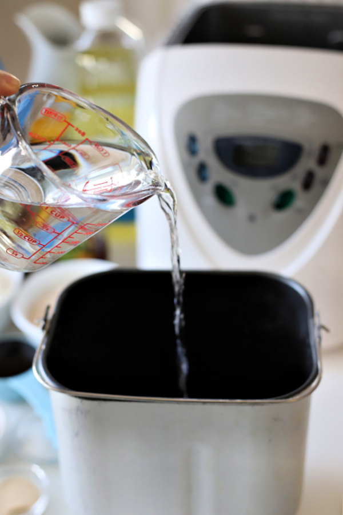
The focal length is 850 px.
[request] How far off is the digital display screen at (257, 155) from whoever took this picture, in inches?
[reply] 28.5 inches.
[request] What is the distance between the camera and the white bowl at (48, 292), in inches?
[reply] 31.9 inches.
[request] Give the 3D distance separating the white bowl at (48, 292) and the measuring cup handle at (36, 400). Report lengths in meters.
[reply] 0.162 meters.
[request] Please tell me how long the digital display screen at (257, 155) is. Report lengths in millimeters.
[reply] 73 millimeters.
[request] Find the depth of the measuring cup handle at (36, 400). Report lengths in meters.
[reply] 0.668 meters.
